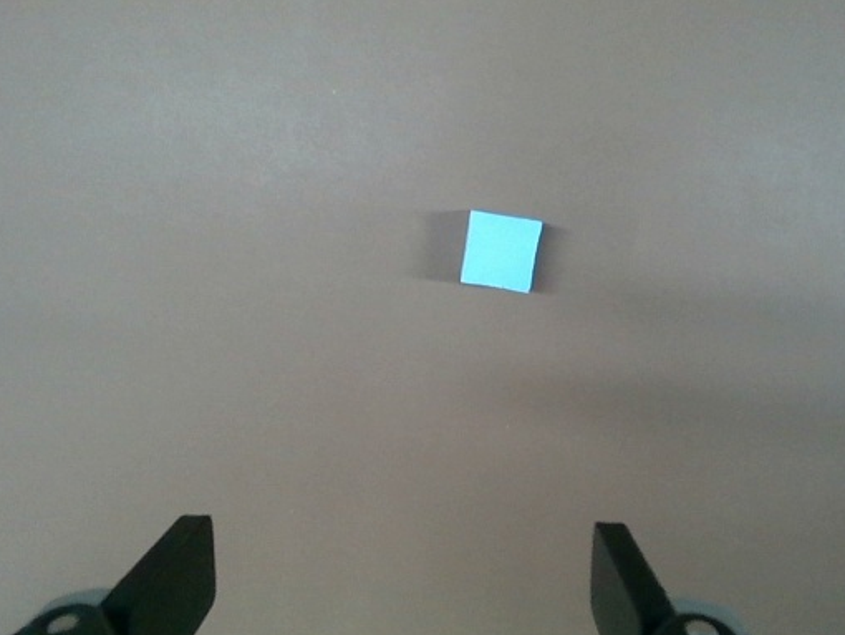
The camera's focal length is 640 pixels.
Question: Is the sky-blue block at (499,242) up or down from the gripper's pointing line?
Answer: up

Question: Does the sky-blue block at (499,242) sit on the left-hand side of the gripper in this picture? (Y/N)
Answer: N

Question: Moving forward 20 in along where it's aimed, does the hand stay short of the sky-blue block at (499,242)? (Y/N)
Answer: N

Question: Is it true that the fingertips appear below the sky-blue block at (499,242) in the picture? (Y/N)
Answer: Y

